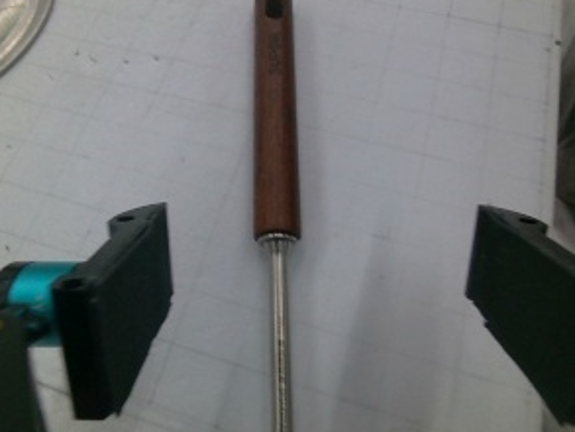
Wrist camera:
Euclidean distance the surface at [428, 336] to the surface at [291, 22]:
14cm
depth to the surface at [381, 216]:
16cm
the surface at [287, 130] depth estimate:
16cm
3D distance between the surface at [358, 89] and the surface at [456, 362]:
12cm
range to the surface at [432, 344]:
15cm
